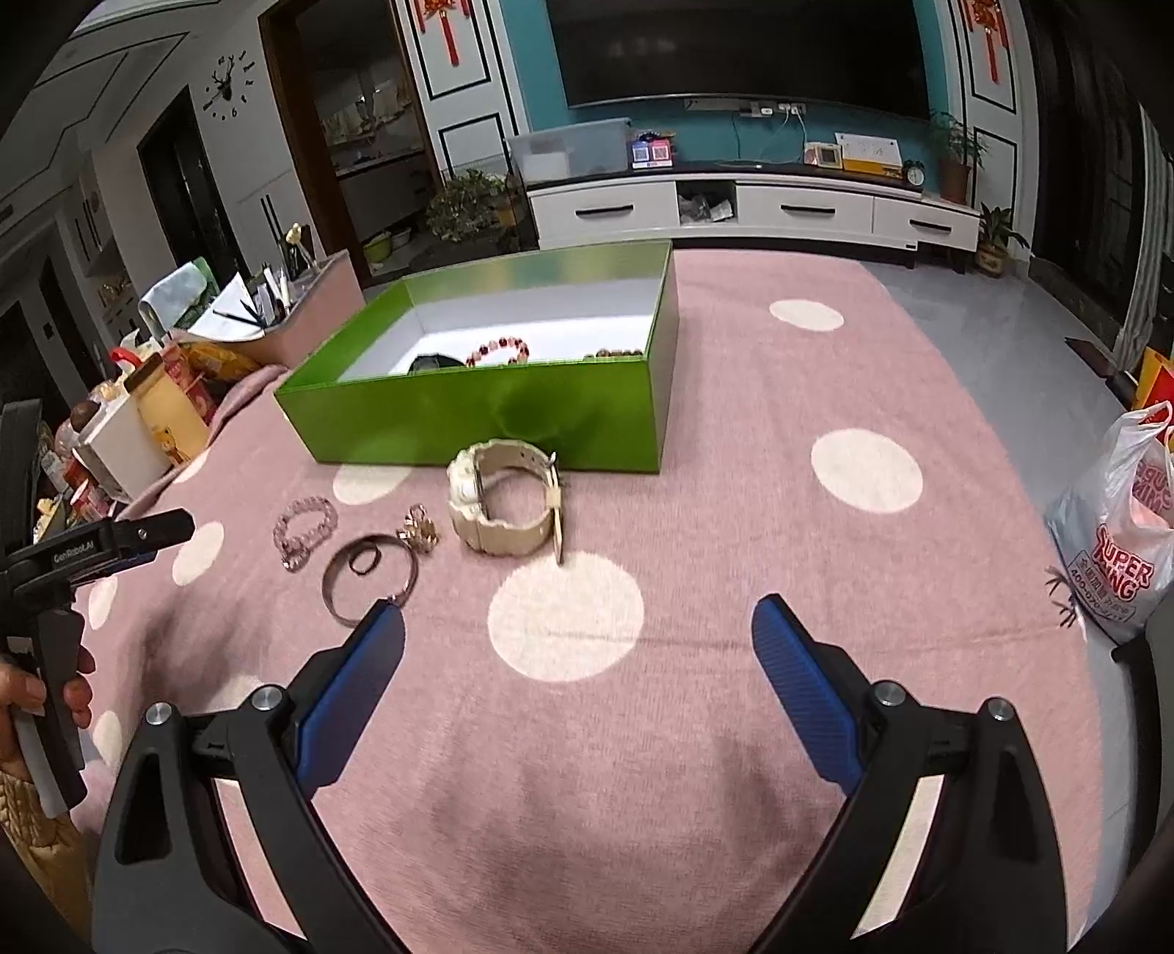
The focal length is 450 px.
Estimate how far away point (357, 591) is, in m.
0.229
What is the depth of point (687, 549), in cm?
21.4
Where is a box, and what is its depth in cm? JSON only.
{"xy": [577, 150], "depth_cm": 146.3}
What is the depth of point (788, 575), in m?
0.191
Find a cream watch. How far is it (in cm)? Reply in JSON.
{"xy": [495, 538], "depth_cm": 21.9}
